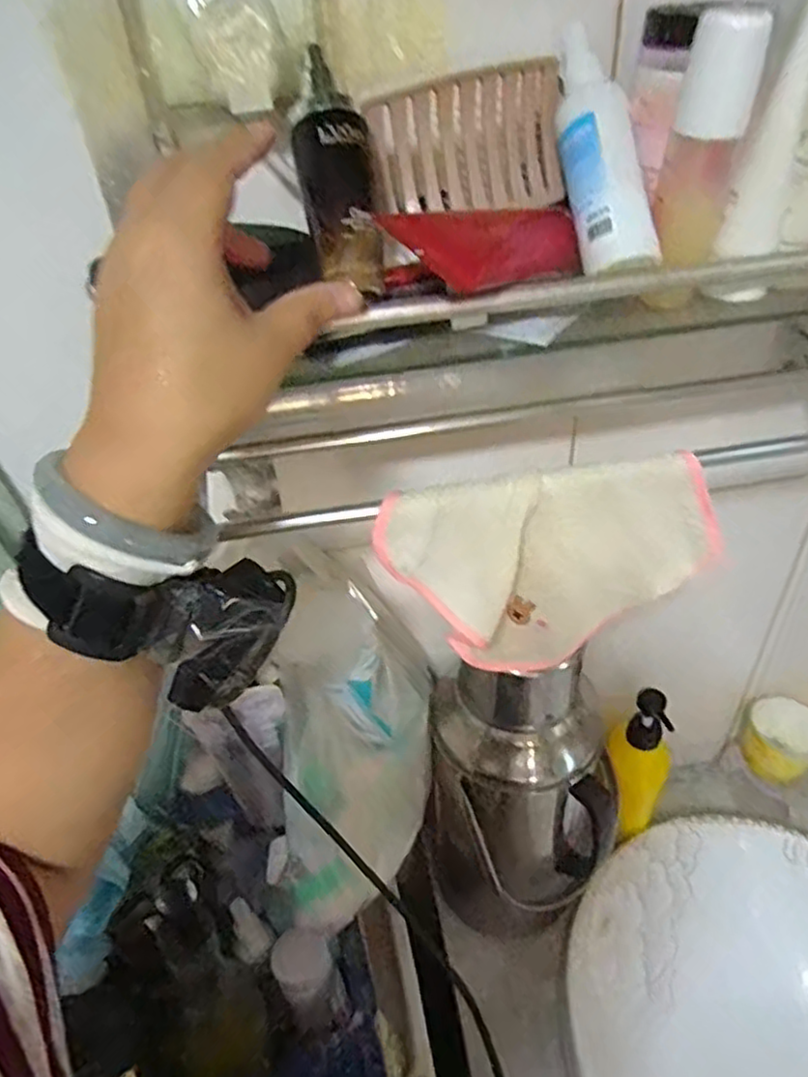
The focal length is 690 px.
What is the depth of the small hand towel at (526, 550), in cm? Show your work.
Edges: (386, 574), (718, 526)
True span ~ 23.0 cm
Span in the image = sqrt((718 - 386)**2 + (574 - 526)**2) = 335 px
Depth = focal length * true span / span in the image = 690 * 23.0 / 335 = 47.4 cm
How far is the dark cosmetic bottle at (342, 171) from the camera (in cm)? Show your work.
Edges: (316, 44), (360, 292)
True span ~ 12.3 cm
Span in the image = sqrt((360 - 316)**2 + (292 - 44)**2) = 252 px
Depth = focal length * true span / span in the image = 690 * 12.3 / 252 = 33.7 cm
